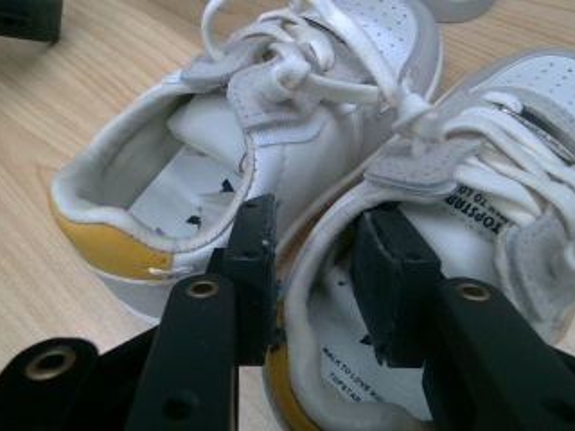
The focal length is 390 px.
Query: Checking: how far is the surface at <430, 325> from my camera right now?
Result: 7.0 cm
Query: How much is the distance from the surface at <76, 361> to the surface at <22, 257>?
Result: 14.1 cm
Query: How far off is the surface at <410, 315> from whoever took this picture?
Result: 7.3 cm
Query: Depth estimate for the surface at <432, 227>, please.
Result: 9.2 cm
